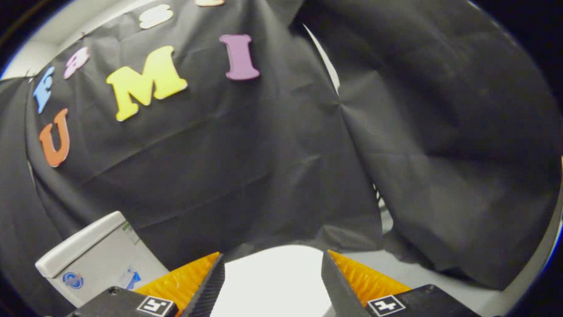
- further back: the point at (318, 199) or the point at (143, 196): point at (318, 199)
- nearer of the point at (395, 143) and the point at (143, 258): point at (143, 258)
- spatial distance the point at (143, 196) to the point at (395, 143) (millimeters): 1167
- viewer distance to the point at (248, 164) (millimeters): 992
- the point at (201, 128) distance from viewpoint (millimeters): 885
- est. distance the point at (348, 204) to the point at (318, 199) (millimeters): 185
